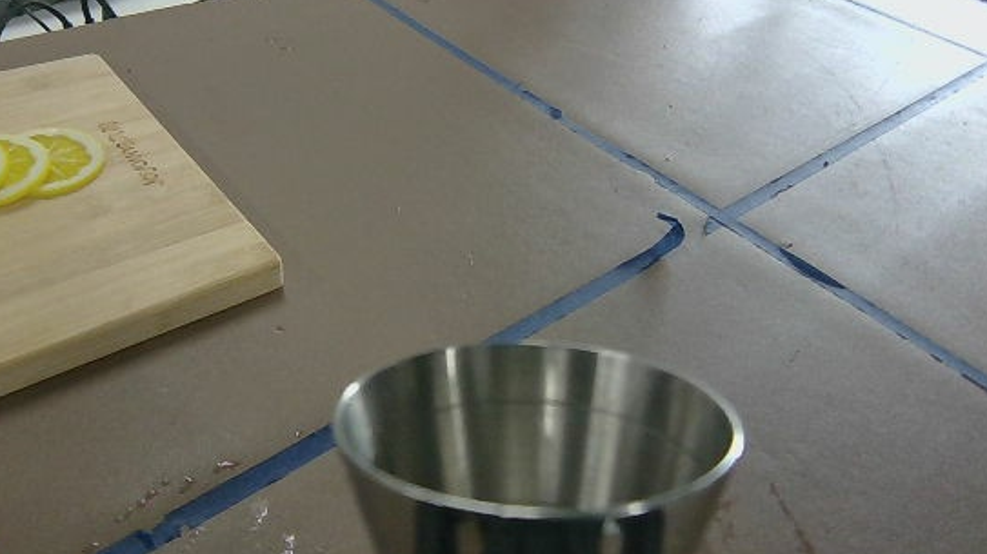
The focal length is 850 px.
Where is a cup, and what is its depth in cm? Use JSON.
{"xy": [537, 484], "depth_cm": 15.3}
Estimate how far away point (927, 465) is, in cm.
35.4
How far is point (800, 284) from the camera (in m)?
0.445
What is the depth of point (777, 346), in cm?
40.5
